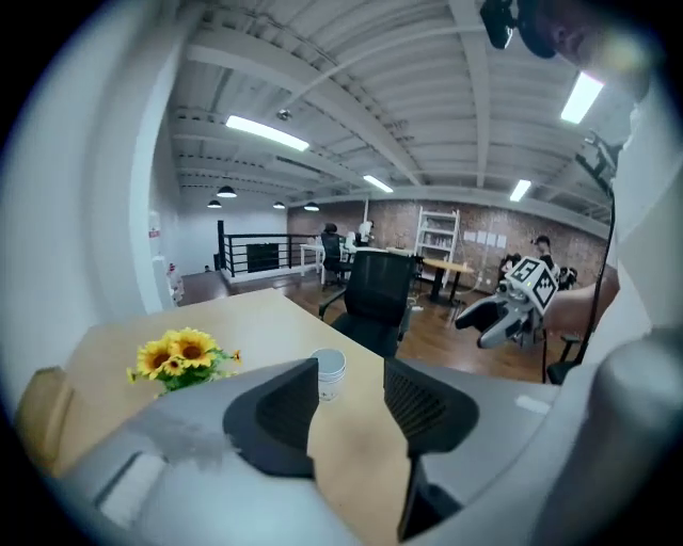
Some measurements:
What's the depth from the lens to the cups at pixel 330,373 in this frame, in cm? Around 27.1 cm.
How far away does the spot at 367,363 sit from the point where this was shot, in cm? It's about 43.0 cm away.
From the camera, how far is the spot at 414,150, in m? About 2.534 m.
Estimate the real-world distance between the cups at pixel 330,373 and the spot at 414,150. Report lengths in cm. It's about 372.2 cm.
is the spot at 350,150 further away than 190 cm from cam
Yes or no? Yes
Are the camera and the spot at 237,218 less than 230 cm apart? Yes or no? No
